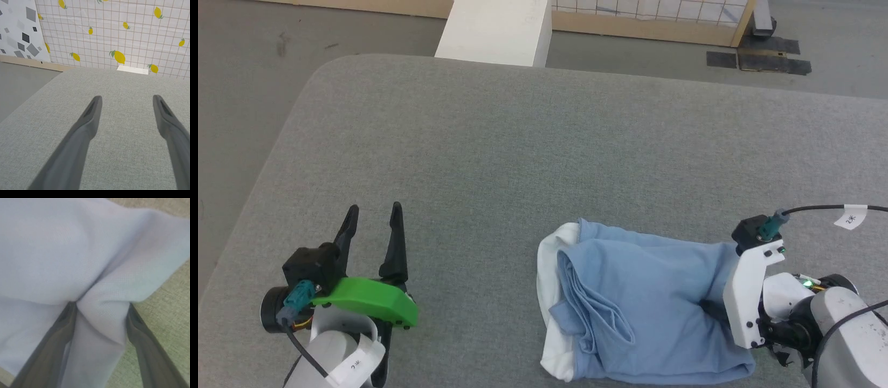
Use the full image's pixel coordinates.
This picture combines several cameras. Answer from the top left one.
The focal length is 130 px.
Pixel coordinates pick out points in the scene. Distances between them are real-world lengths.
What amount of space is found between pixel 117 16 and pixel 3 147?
2.642 feet

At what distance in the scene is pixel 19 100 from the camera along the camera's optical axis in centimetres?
95.8

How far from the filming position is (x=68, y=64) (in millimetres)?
1110

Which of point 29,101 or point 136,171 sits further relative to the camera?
point 29,101

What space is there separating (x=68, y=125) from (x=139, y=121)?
0.136m

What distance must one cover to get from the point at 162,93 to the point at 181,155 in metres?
0.280

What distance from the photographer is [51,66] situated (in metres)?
1.192

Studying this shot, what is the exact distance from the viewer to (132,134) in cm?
22.0

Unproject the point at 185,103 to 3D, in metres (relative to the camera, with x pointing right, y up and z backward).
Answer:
(0.211, -0.021, -0.264)

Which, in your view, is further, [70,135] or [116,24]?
[116,24]

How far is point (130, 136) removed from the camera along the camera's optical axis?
0.719ft

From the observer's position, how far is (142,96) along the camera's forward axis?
29.9cm

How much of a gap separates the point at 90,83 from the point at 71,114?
12.2cm

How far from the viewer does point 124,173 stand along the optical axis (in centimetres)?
17.7

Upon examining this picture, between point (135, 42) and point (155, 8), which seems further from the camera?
point (135, 42)

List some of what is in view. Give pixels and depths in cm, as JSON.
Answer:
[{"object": "lemon-print screen", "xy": [139, 39], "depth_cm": 77.6}]

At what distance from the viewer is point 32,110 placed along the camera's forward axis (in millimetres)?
311

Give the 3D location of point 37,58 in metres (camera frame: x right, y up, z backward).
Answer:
(-0.477, 0.312, -1.196)
